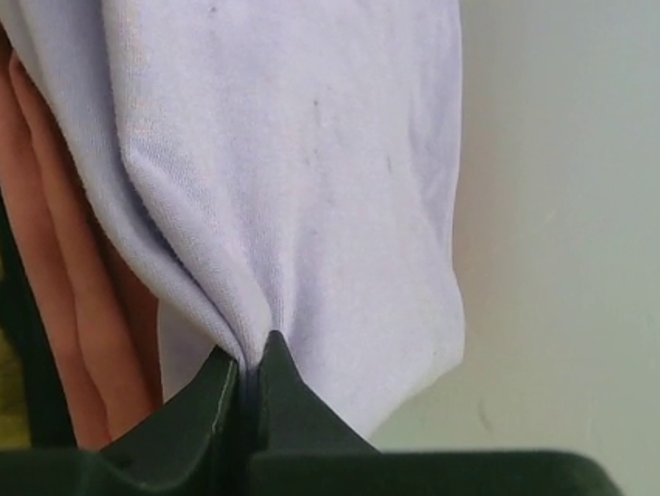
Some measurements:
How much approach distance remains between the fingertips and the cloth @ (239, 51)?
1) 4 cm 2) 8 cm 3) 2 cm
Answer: 2
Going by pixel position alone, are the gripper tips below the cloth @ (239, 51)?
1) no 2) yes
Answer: 2
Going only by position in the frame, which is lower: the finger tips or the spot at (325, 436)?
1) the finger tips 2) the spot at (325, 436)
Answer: 2
